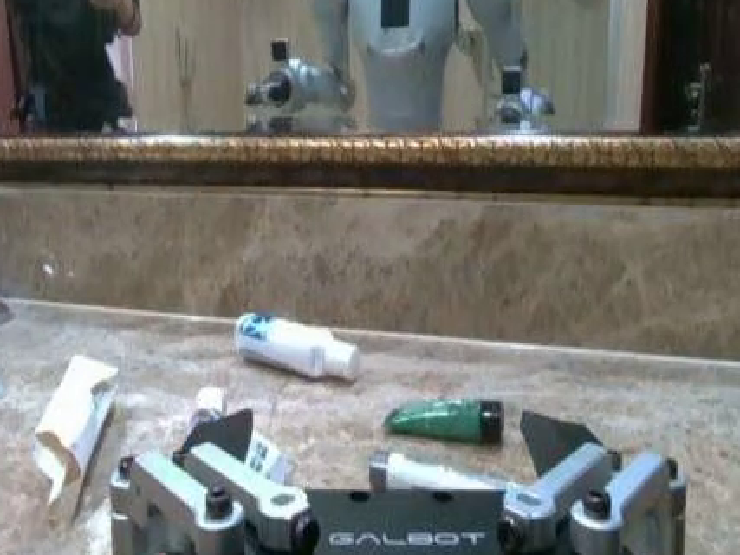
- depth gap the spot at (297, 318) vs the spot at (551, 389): 13 cm
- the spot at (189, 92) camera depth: 260 cm
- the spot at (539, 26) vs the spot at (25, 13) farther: the spot at (539, 26)
